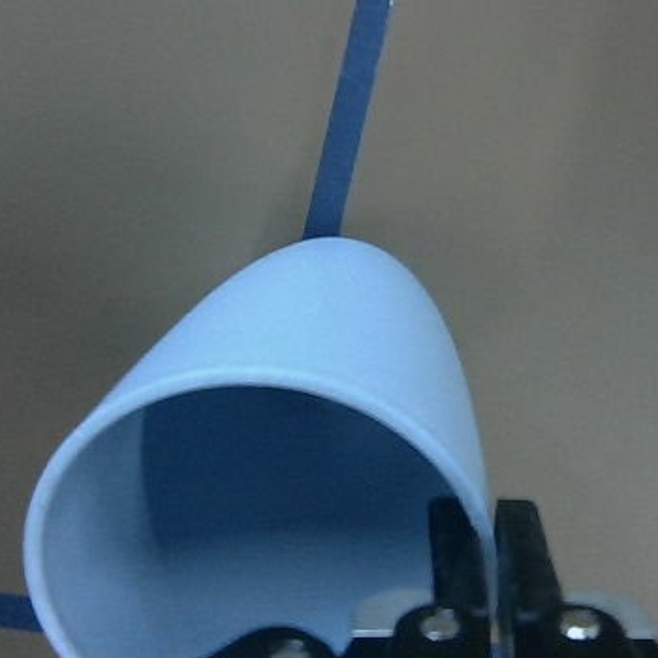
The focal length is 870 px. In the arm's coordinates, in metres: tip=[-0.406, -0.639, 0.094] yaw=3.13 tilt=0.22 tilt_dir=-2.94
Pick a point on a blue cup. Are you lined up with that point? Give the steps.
Blue cup: at (301, 410)
Spot straight below the gripper: (423, 472)
Error right in the picture ≈ -0.026 m
Error up in the picture ≈ 0.007 m
Picture right, in the arm's axes = (cos(yaw), sin(yaw)) = (cos(3.13), sin(3.13)) = (-1.000, 0.012)
Picture up, in the arm's axes = (-sin(yaw), cos(yaw)) = (-0.012, -1.000)
Move = error right × picture right + error up × picture up = -0.026 × (-1.000, 0.012) + 0.007 × (-0.012, -1.000) = (0.026, -0.007) m
Target = tip + move = (-0.406, -0.639) + (0.026, -0.007) = (-0.380, -0.646) m
Length of the move = √(0.026² + (-0.007)²) = 0.027 m
Lined up (within 0.02 m)? 0.027 ≥ 0.02, so no
